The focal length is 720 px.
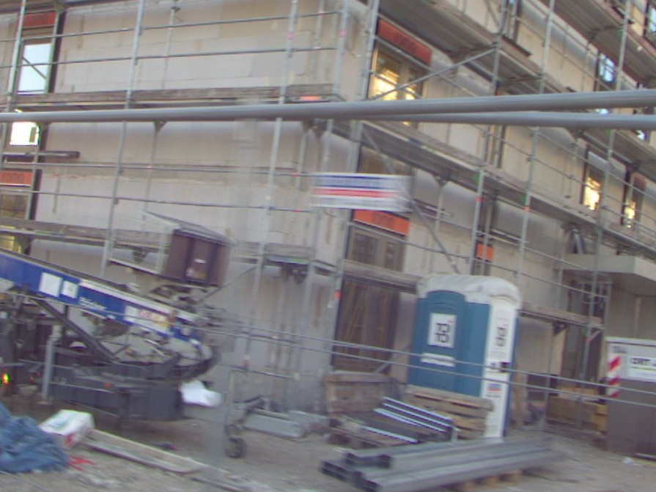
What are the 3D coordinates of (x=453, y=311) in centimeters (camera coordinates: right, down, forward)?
(173, 88, 1023)

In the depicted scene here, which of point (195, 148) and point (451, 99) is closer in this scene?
point (451, 99)

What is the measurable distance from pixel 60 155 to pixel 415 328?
6876mm

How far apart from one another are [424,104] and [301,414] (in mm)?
9267

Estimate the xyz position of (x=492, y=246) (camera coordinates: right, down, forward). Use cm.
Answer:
(321, 3, 1463)

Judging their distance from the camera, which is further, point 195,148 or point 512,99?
point 195,148

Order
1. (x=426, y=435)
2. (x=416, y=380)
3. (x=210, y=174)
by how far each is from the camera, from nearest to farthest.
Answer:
(x=426, y=435)
(x=416, y=380)
(x=210, y=174)

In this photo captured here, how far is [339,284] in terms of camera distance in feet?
31.0

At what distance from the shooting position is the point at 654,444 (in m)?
11.3

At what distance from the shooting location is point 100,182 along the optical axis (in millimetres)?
12090

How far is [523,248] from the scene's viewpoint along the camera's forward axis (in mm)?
15507

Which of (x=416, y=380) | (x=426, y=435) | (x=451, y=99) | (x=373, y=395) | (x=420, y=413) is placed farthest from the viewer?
(x=373, y=395)

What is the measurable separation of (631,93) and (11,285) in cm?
796

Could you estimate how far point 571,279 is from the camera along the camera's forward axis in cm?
1714

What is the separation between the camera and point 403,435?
8653 mm

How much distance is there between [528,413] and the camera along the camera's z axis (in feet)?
50.3

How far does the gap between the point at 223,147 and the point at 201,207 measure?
95 centimetres

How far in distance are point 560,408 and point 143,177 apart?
969 centimetres

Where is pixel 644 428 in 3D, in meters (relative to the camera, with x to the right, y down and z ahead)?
(4.74, 2.67, 11.27)

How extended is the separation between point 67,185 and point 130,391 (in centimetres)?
664

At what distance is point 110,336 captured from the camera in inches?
303

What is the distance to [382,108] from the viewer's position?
6.05 feet
